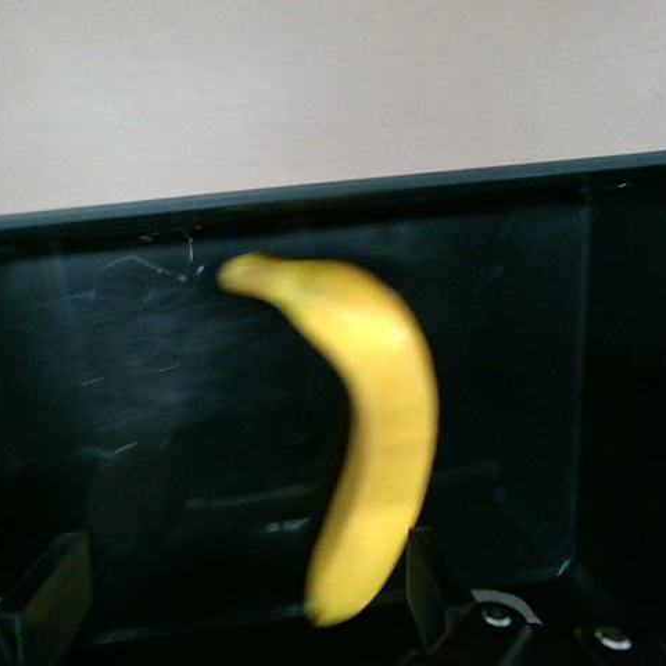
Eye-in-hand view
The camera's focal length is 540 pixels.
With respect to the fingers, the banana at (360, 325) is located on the right.
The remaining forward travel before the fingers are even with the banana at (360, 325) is 72 mm.
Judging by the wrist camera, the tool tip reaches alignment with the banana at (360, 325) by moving up.
